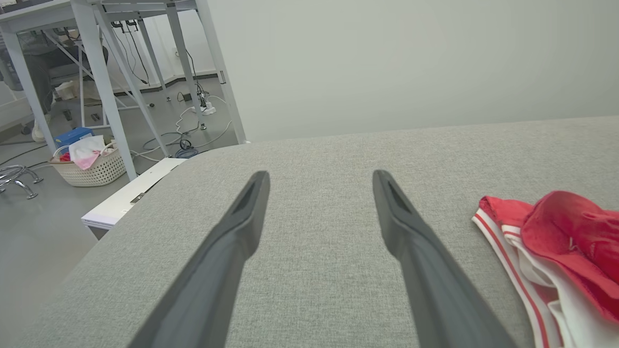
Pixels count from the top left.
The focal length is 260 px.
As far as I can tell, the surface at x=568, y=34 is fifty-four centimetres from the camera.
In this photo, of the surface at x=210, y=148 and the surface at x=434, y=132, the more distant one is the surface at x=210, y=148.
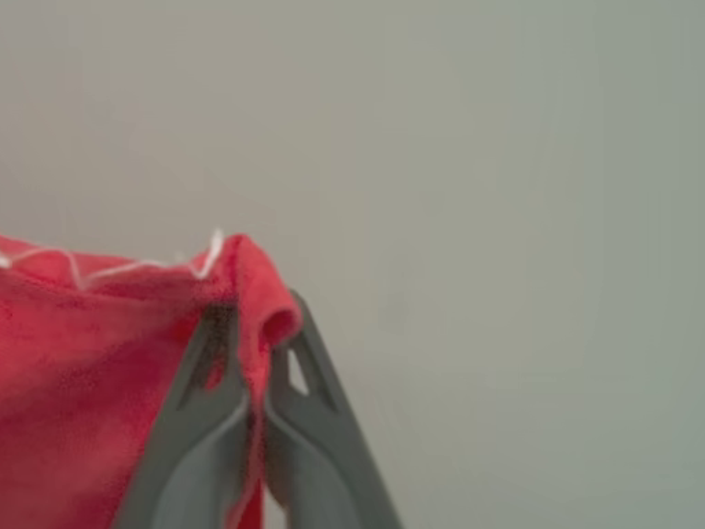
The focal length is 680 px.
As far as I can tell, the surface at x=243, y=136 is twenty-five centimetres from the camera.
